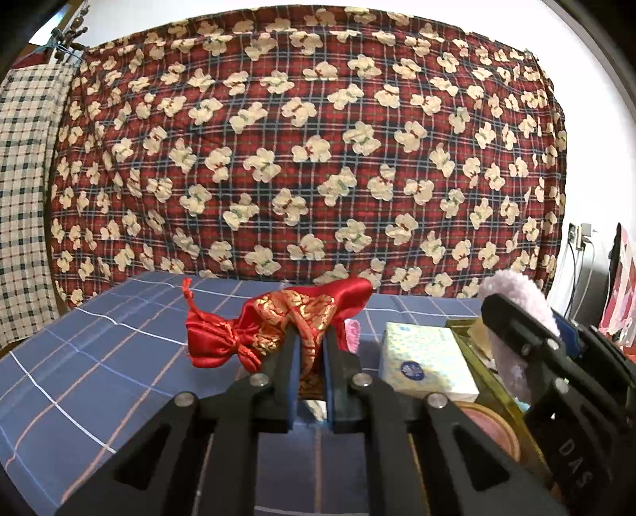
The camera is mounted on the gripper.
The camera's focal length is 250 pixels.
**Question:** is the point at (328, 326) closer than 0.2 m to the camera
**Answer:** Yes

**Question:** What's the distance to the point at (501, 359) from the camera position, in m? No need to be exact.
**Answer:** I'd estimate 0.09 m.

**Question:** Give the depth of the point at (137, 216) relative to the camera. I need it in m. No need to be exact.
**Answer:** Looks like 0.50 m.

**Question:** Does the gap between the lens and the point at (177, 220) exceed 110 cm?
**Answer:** No

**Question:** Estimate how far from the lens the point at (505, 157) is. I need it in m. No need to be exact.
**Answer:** Approximately 0.44 m.

